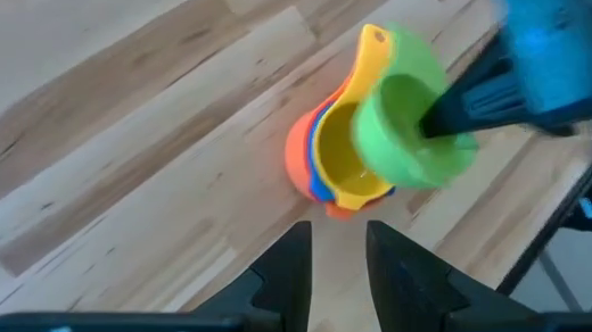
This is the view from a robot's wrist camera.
In this picture, how far from the camera is the bowl at (401, 109)? Measure in cm. Answer in JSON.
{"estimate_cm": 22.0}
For this image, determine the depth of the point at (517, 188). Measure in cm. Answer in JSON.
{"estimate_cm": 41.1}
Tell me how far into the scene the point at (259, 80) sits, measured from the camera. Measure in cm. Answer in JSON.
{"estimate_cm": 30.3}
Need the closer of the point at (462, 299) and the point at (498, 21) to the camera. Answer in JSON.
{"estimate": "point at (462, 299)"}
How far back from the lens is the point at (44, 280)? Measure in cm. Answer in JSON.
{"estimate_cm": 24.5}
Compared with the point at (412, 9), is the point at (89, 71) farther from the camera? Answer in JSON.
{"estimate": false}
